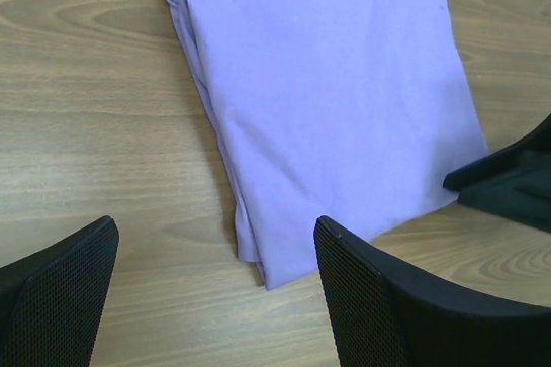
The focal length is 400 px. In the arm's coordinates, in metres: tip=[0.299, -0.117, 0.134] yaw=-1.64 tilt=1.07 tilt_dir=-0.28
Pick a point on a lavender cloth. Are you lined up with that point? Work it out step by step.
Lavender cloth: at (332, 83)
Where the gripper would land if it went straight down: (155, 227)
Offset right in the image ≈ 0.127 m
Offset up in the image ≈ 0.109 m
Image right, in the arm's axes = (cos(yaw), sin(yaw)) = (cos(-1.64), sin(-1.64)) = (-0.069, -0.998)
Image up, in the arm's axes = (-sin(yaw), cos(yaw)) = (0.998, -0.069)
Move = offset right × image right + offset up × image up = 0.127 × (-0.069, -0.998) + 0.109 × (0.998, -0.069) = (0.100, -0.134) m
Goal = tip + move = (0.299, -0.117) + (0.100, -0.134) = (0.399, -0.251) m
Distance to move = √(0.100² + (-0.134)²) = 0.167 m
Lined up (within 0.02 m)? 0.167 ≥ 0.02, so no
